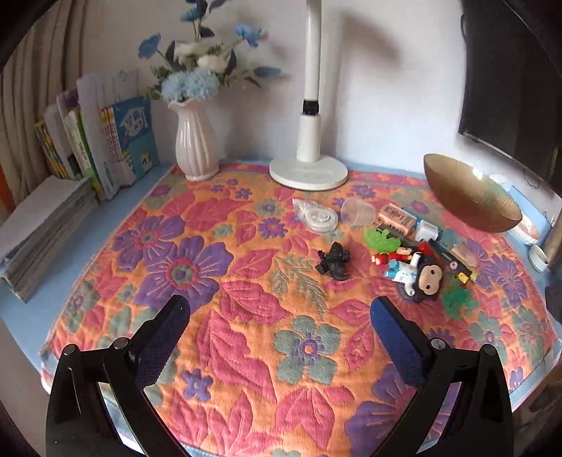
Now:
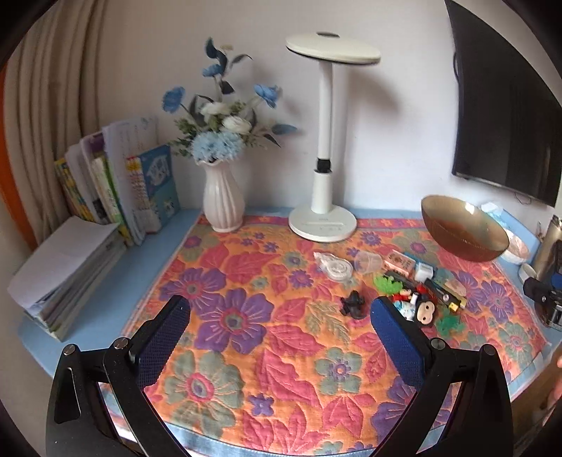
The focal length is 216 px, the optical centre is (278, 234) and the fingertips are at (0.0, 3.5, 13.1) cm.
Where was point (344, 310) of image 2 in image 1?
[322, 267]
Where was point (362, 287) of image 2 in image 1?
[349, 242]
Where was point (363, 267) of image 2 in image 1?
[351, 219]
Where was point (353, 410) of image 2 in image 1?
[322, 408]
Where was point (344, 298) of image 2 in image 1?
[323, 253]
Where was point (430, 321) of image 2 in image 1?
[435, 291]
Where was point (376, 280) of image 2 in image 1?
[367, 235]
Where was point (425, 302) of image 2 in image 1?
[429, 266]
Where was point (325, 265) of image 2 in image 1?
[304, 213]
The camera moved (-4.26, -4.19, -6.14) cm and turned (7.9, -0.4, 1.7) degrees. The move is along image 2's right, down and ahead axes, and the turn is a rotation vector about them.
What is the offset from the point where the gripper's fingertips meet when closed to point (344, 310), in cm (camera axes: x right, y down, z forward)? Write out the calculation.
Match in image 1: (322, 267)
Lens distortion: too large to triangulate
Depth ≈ 27.8 cm
Right of the camera ≈ 9.2 cm
Down from the camera ≈ 10.5 cm
From the fingertips = (right, down, depth) − fingertips = (9.2, 10.5, 27.8) − (0.0, 3.5, 13.1) = (9.2, 7.0, 14.7) cm
Between the fingers? no
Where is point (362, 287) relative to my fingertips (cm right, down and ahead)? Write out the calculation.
Match in image 1: (349, 242)
Lens distortion: too large to triangulate
Depth ≈ 32.4 cm
Right of the camera ≈ 13.6 cm
Down from the camera ≈ 8.5 cm
From the fingertips = (right, down, depth) − fingertips = (13.6, 8.5, 32.4) − (0.0, 3.5, 13.1) = (13.6, 5.0, 19.3) cm
Between the fingers? no
